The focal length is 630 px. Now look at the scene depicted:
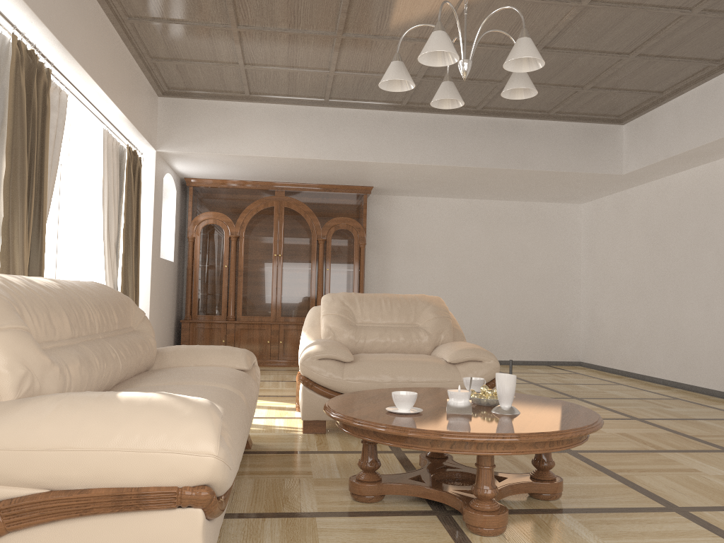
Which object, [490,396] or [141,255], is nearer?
[490,396]

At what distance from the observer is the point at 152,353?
3.17 meters

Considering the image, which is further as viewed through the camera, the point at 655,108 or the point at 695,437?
the point at 655,108

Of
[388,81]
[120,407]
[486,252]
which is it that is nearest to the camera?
[120,407]

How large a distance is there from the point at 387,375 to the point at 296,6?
2.64 metres

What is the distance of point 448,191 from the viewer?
8.21 meters

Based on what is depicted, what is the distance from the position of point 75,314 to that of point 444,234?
6772 millimetres

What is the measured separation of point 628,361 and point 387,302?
433cm

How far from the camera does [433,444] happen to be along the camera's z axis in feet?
7.24

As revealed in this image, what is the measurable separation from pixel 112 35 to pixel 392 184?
3.91 m

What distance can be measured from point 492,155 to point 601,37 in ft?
6.74

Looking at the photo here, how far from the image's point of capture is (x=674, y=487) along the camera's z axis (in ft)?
9.60

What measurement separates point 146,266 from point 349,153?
2.36 m

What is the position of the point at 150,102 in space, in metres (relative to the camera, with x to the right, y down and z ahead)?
(-2.03, -1.62, 6.04)

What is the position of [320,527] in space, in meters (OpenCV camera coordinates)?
(-0.15, 0.94, 2.29)

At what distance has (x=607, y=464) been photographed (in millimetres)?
3333

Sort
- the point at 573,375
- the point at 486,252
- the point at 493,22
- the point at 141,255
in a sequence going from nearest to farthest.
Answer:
the point at 493,22, the point at 141,255, the point at 573,375, the point at 486,252

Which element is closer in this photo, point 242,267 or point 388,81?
point 388,81

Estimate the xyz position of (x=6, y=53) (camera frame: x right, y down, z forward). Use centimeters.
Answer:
(-191, -117, 337)

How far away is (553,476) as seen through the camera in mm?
2704

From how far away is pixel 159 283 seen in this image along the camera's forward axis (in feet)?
22.0

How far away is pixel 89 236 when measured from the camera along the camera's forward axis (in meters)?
6.23

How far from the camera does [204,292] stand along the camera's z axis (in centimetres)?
774
